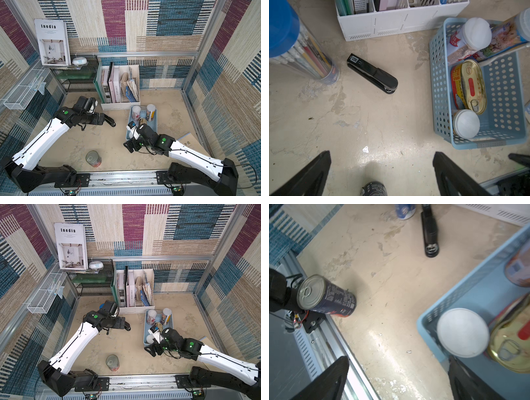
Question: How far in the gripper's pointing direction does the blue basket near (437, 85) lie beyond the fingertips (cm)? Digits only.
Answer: 22.0

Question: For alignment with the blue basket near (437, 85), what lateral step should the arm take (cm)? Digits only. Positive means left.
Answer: -15.0

